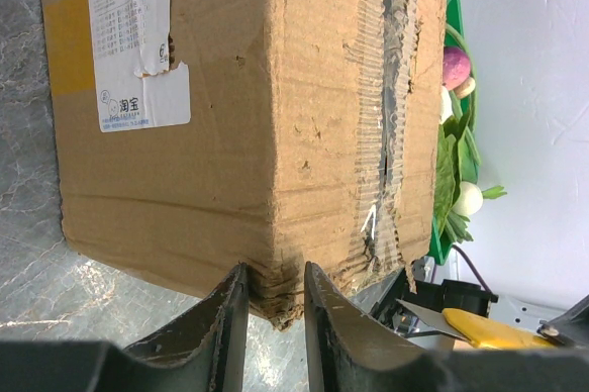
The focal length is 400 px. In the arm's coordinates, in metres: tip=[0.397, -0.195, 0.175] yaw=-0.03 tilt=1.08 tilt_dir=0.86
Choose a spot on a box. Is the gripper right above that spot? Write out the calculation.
Box: at (226, 135)
Where the gripper would land: (274, 271)
Error right in the picture ≈ -0.015 m
Error up in the picture ≈ 0.050 m
Picture right, in the arm's axes = (cos(yaw), sin(yaw)) = (cos(-0.03), sin(-0.03)) = (1.000, -0.030)
Picture up, in the arm's axes = (-sin(yaw), cos(yaw)) = (0.030, 1.000)
Move = error right × picture right + error up × picture up = -0.015 × (1.000, -0.030) + 0.050 × (0.030, 1.000) = (-0.013, 0.050) m
Target = tip + move = (0.397, -0.195) + (-0.013, 0.050) = (0.384, -0.145) m
Distance to move = √((-0.013)² + 0.050²) = 0.052 m
Lined up (within 0.02 m)? 0.052 ≥ 0.02, so no
